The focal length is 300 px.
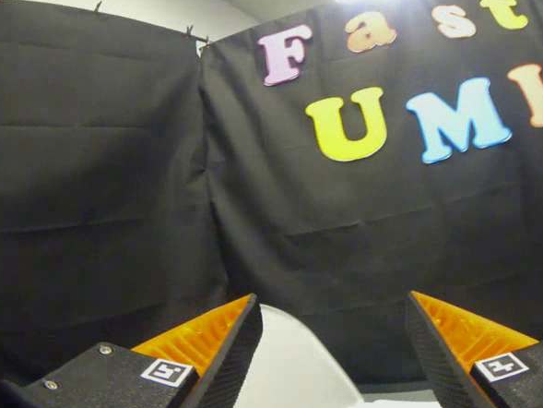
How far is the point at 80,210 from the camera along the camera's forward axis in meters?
0.86

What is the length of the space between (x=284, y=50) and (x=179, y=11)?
1.73 metres

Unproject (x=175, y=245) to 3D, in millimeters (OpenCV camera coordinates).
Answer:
(-363, 179, 1091)

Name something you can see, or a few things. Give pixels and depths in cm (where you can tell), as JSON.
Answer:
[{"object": "white toilet lid", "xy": [291, 390]}, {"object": "black cloth wall", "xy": [107, 197], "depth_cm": 94.8}]

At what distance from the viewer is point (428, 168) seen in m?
0.98

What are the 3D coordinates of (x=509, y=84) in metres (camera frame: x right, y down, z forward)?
(0.921, -0.532, 0.829)

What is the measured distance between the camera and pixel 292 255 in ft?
3.76

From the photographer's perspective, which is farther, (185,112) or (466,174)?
(185,112)

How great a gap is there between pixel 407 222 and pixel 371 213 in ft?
0.46

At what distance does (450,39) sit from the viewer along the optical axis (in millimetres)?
956

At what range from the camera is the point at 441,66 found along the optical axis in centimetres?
97.0

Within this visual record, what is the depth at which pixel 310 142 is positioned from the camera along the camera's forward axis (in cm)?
117.0

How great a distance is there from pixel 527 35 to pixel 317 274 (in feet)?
5.02

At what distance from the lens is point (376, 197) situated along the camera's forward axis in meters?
1.05

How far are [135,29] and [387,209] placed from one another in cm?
148.2

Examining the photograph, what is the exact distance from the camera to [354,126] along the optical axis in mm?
1113

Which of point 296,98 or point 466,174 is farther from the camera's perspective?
point 296,98

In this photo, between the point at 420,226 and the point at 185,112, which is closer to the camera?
the point at 420,226
